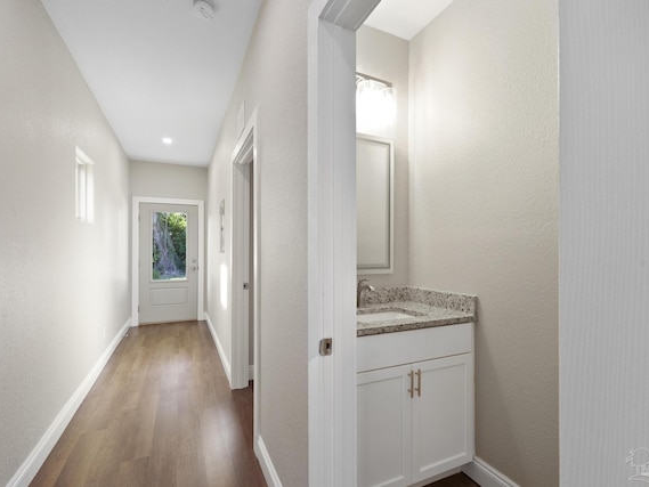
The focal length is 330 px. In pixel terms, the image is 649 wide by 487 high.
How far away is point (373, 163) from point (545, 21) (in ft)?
3.53

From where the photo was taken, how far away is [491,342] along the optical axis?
172 cm

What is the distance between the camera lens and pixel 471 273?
1851 mm

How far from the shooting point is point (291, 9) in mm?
1406

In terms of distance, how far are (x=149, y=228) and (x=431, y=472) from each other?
17.0 ft

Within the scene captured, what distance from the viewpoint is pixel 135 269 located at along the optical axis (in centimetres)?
514

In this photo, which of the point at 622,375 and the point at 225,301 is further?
the point at 225,301

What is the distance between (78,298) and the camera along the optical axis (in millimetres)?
2638

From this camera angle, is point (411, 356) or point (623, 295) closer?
point (623, 295)

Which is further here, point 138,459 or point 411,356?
point 138,459

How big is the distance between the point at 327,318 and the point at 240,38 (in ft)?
7.04

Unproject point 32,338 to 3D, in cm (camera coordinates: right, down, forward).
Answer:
(-165, 53, 184)

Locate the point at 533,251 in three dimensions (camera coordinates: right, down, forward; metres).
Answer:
(0.98, 0.04, 1.53)

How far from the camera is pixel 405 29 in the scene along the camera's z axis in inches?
86.2

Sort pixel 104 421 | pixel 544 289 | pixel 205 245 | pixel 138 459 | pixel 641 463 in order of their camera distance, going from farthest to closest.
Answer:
1. pixel 205 245
2. pixel 104 421
3. pixel 138 459
4. pixel 544 289
5. pixel 641 463

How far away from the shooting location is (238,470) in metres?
1.86

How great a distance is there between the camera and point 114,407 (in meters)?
2.56

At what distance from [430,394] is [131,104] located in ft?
12.0

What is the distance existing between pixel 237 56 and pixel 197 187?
3.40 meters

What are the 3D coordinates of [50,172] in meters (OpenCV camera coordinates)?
(-1.76, -0.46, 2.10)

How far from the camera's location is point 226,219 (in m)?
3.23

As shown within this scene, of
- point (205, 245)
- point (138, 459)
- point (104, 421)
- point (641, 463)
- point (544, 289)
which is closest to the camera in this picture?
point (641, 463)

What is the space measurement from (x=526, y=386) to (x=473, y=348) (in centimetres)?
30
